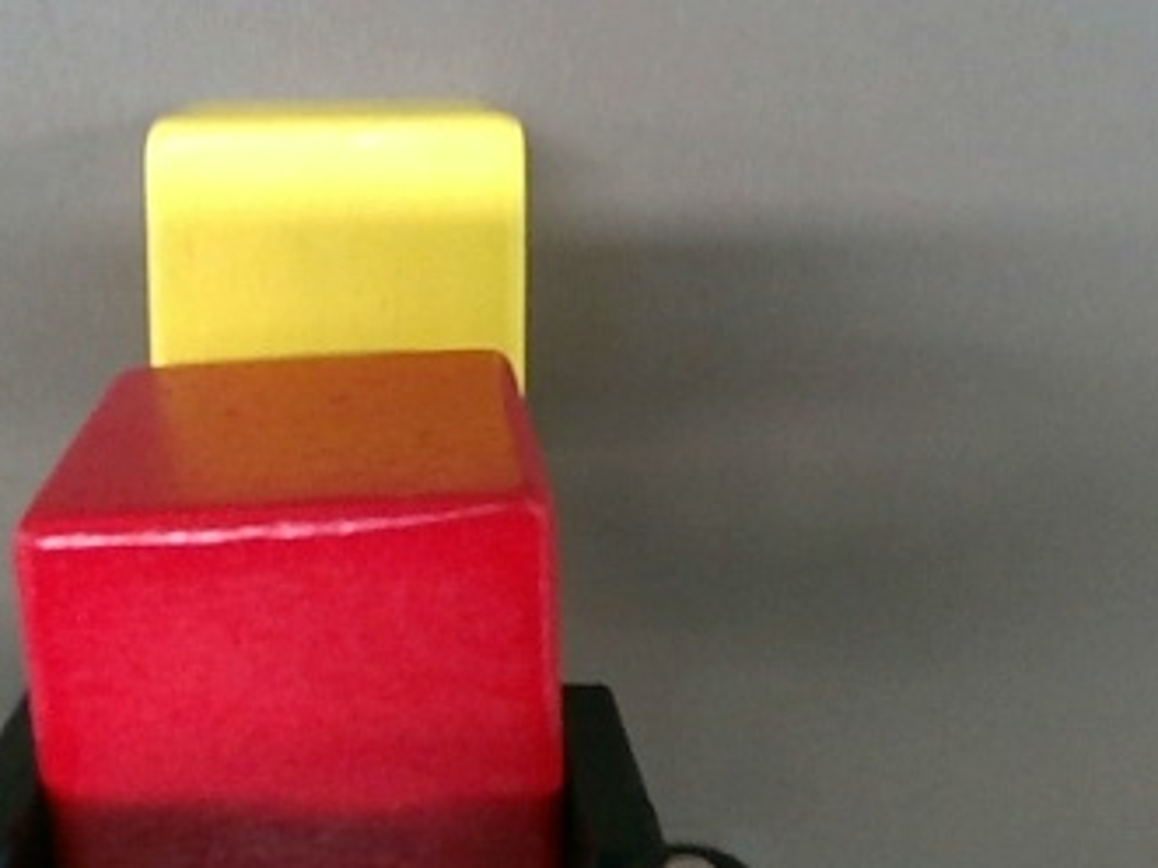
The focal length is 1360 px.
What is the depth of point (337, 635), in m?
0.13
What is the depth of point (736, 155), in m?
0.22
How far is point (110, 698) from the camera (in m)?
0.13
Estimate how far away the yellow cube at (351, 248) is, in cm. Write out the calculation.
True size ≈ 5.2 cm
Endpoints: (145, 248), (526, 248)
Apparent size = 526 - 145 = 381 px
Depth = focal length × true size / apparent size = 1360 × 5.2 / 381 = 18.6 cm
